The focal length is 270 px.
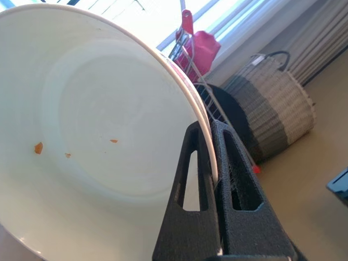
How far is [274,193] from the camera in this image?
901 millimetres

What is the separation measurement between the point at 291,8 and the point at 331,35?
19.9cm

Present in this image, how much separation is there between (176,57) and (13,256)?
82.1 centimetres

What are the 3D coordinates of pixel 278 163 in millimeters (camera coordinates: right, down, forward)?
(396, 125, 979)

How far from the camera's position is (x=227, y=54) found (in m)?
1.18

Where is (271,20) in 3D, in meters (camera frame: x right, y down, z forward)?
(0.409, -0.464, 1.106)

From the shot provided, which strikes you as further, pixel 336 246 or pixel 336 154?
pixel 336 154

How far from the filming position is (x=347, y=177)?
0.66m

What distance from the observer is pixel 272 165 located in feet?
3.25

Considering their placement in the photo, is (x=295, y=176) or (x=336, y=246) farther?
(x=295, y=176)

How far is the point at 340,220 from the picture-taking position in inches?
27.41

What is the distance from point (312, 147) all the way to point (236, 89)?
13.79 inches

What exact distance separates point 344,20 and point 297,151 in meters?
0.57

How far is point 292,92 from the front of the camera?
0.92m

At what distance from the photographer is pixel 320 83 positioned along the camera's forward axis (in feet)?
3.61

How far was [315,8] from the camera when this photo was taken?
104.0 cm

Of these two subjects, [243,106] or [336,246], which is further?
[243,106]

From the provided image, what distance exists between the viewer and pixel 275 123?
3.067ft

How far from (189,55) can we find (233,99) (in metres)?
0.21

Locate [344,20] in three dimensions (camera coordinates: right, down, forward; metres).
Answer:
(0.686, -0.443, 1.036)

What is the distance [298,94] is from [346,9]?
0.44 meters
